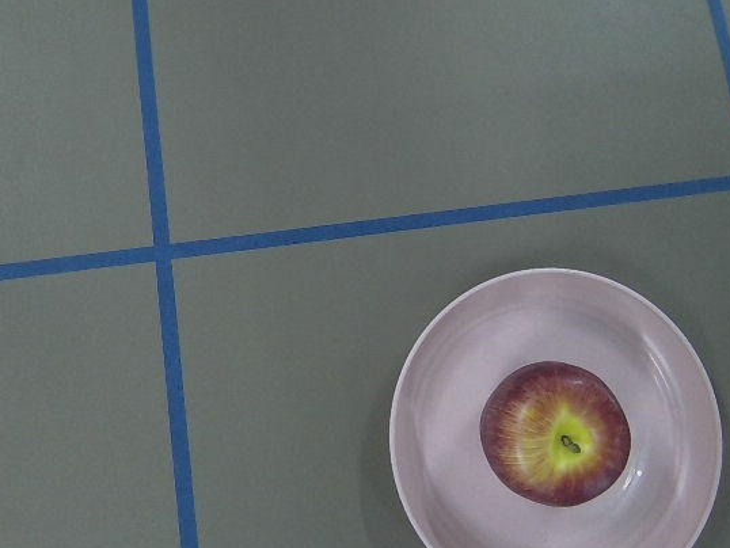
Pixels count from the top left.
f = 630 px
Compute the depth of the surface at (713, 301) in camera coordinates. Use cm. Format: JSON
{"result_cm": 40.6}
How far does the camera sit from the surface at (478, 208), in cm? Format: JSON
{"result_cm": 41.5}
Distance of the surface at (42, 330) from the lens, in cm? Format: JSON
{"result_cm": 39.5}
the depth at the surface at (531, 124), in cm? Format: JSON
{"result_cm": 42.6}
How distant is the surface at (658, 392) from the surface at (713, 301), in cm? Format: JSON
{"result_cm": 7.5}
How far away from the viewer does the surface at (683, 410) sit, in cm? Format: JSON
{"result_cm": 38.1}
